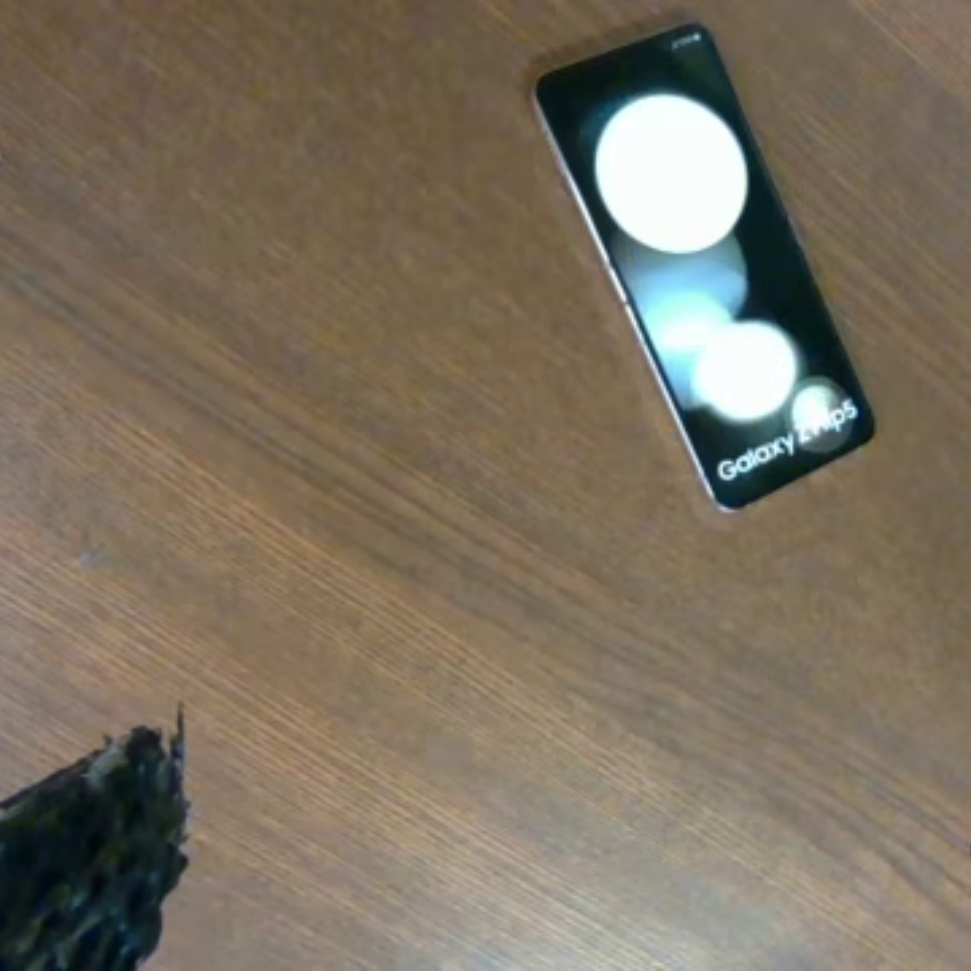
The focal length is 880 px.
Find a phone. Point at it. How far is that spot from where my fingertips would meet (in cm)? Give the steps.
Where the fingertips would meet: at (591, 797), depth ~ 9.5 cm
Phone: at (667, 176), depth ~ 31.0 cm
Forward = object depth - fingertip depth = 31.0 - 9.5 = 21.5 cm
Right of the fingertips ~ 2.5 cm
Down from the fingertips ~ -14.4 cm
Straight-line distance = sqrt(forward**2 + right**2 + down**2) = sqrt(21.5**2 + 2.5**2 + (-14.4)**2) = 26.0 cm
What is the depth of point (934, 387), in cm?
34.3
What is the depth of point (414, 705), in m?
0.291
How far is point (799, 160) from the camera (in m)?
0.332
